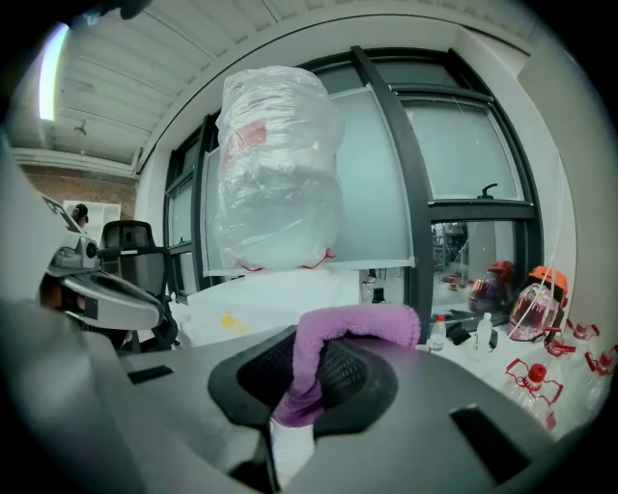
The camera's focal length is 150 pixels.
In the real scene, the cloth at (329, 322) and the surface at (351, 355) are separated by 1.0 inches, point to point.
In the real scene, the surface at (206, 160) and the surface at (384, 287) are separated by 75.3 inches, point to point.
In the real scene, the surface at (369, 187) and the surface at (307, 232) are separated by 26.9 inches, point to point.
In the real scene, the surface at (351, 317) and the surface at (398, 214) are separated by 30.6 inches, point to point.
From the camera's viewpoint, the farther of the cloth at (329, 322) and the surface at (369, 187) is the surface at (369, 187).
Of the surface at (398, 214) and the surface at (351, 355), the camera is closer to the surface at (351, 355).
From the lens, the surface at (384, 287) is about 29.2 inches away.
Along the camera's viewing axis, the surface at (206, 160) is 46.2 inches out.
